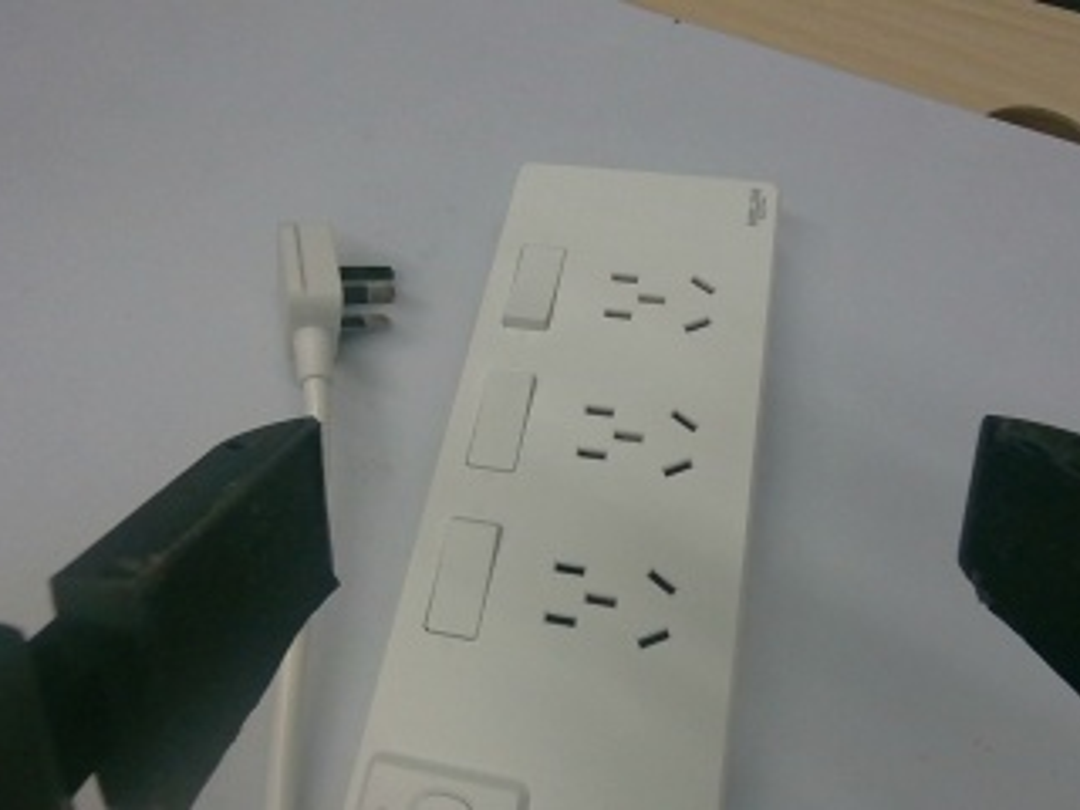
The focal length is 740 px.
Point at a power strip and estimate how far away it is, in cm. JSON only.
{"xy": [555, 696], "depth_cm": 17.3}
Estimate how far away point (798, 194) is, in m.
0.25
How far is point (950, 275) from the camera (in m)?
0.24
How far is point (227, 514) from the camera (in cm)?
7.2
